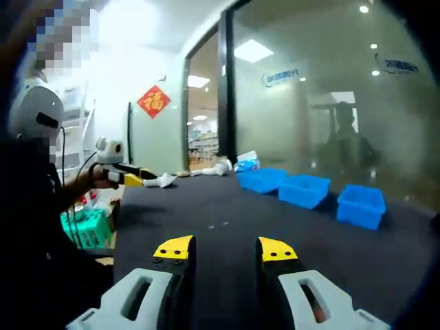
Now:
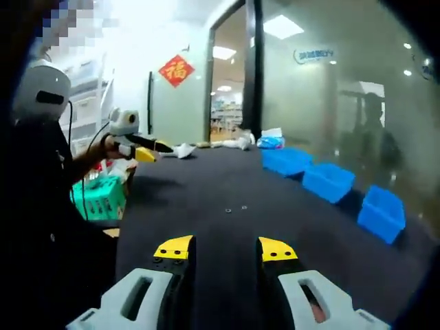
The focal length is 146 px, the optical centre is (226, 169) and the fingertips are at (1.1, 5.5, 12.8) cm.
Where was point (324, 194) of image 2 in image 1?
[301, 202]
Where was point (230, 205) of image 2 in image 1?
[213, 223]
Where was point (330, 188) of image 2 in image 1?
[306, 195]
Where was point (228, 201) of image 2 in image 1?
[211, 219]
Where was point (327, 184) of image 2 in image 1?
[304, 193]
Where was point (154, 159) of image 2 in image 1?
[142, 183]
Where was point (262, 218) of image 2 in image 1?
[246, 230]
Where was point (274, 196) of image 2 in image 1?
[253, 211]
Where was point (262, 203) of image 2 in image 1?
[242, 218]
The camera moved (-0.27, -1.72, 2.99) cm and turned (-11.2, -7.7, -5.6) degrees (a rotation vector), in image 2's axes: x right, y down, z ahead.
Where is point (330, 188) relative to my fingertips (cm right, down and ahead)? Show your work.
Same point in image 1: (306, 195)
Lens distortion: too large to triangulate
Depth ≈ 26.8 cm
Right of the camera ≈ 23.5 cm
Down from the camera ≈ 4.2 cm
From the fingertips = (right, down, depth) − fingertips = (23.5, 4.2, 26.8) − (1.1, 5.5, 12.8) = (22.4, -1.3, 14.0) cm
Would the fingertips close on that exact spot? no
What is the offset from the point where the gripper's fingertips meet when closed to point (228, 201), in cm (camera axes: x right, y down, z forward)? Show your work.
Same point in image 1: (211, 219)
Lens distortion: too large to triangulate
Depth ≈ 28.1 cm
Right of the camera = (x − centre x) × depth / focal length = (228 − 226) × 28.1 / 146 = 0.4 cm
Down from the camera = (y − centre y) × depth / focal length = (201 − 169) × 28.1 / 146 = 6.2 cm
From the fingertips = (right, down, depth) − fingertips = (0.4, 6.2, 28.1) − (1.1, 5.5, 12.8) = (-0.7, 0.7, 15.3) cm
Would the fingertips close on that exact spot? no
